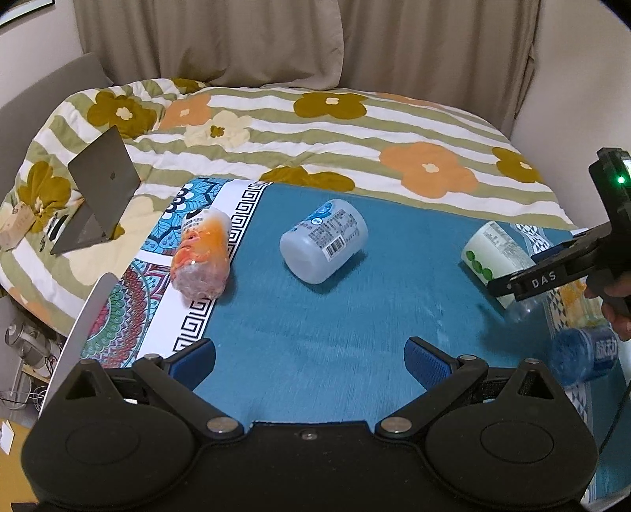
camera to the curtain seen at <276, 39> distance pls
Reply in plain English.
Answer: It's 98.0 cm away.
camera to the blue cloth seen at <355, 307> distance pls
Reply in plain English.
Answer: It's 29.0 cm away.
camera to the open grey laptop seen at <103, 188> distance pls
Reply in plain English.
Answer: It's 55.6 cm away.
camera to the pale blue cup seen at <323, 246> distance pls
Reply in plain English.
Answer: It's 26.5 cm away.
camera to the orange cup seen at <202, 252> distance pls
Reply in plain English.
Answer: It's 25.7 cm away.
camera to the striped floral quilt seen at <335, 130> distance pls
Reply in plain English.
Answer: It's 84.7 cm away.
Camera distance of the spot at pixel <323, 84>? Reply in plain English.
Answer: That's 104.7 cm.
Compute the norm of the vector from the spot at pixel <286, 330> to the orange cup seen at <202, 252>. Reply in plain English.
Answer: Just about 10.7 cm.
